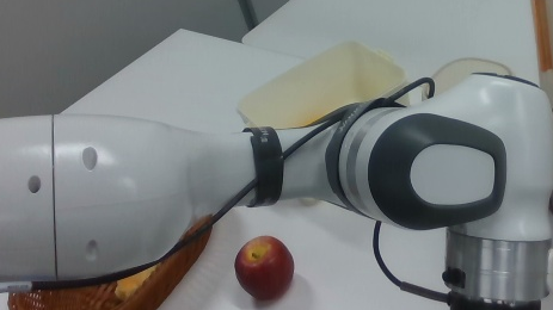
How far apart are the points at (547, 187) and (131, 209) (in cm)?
32.4
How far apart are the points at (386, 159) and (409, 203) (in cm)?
3.6
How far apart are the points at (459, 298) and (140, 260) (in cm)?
28.4
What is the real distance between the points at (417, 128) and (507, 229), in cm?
11.5
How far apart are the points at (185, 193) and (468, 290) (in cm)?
24.0
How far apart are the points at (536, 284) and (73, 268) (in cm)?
34.6
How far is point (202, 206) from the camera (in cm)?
54.8
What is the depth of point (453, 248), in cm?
59.4
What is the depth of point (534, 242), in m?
0.575
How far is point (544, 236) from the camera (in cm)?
58.6
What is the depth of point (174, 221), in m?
0.479
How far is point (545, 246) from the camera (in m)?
0.584
